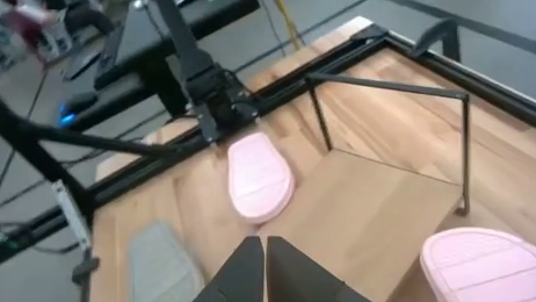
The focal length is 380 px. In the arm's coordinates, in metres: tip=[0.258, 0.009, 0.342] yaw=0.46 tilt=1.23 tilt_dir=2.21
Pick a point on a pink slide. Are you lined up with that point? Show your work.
Pink slide: pixel (502, 289)
Where the gripper would land, going straight down: below the image
Error right in the image ≈ 0.116 m
Error up in the image ≈ 0.124 m
Image right, in the arm's axes = (cos(yaw), sin(yaw)) = (cos(0.46), sin(0.46)) = (0.896, 0.444)
Image up, in the arm's axes = (-sin(yaw), cos(yaw)) = (-0.444, 0.896)
Move = error right × image right + error up × image up = 0.116 × (0.896, 0.444) + 0.124 × (-0.444, 0.896) = (0.049, 0.163) m
New position = tip + move = (0.258, 0.009) + (0.049, 0.163) = (0.307, 0.172) m
Length of the move = √(0.049² + 0.163²) = 0.170 m
Lined up (within 0.02 m)? 0.170 ≥ 0.02, so no
